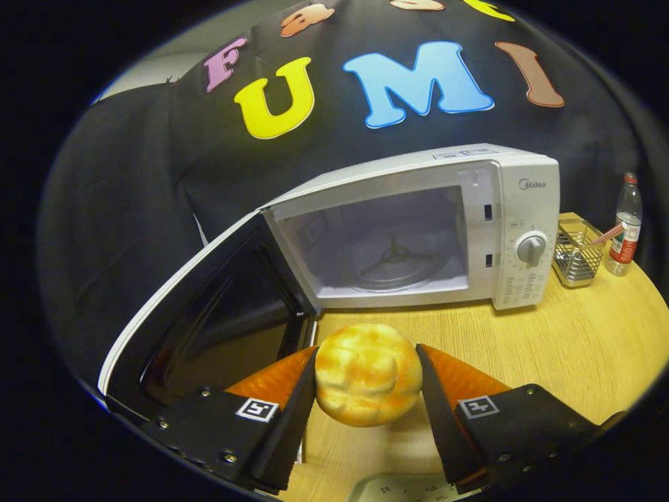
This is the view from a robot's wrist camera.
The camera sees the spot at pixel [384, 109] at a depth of 0.486m.
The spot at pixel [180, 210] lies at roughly 0.821m from the camera.
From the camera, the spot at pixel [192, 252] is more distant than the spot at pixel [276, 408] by 0.808m.
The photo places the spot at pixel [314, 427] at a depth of 0.205m.
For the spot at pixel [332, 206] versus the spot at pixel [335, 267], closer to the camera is the spot at pixel [332, 206].
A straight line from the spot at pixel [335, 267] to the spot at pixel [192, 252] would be 0.760m long.
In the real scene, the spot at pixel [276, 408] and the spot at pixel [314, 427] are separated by 0.235m, point to point.
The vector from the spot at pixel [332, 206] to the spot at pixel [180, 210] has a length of 0.904m.
